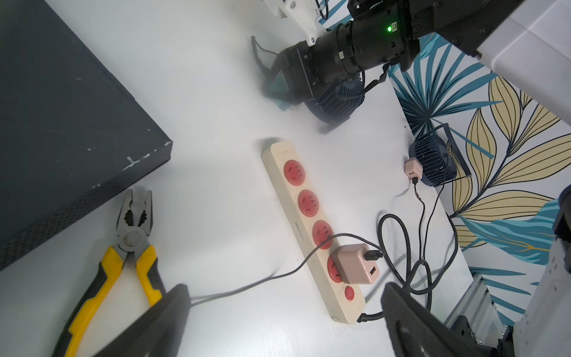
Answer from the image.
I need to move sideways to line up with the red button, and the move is 8.7 cm to the right.
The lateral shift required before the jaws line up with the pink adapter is 8.6 cm to the right.
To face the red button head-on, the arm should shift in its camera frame down.
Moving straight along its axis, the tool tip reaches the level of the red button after 11.2 cm.
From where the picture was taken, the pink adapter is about 24.3 cm away.
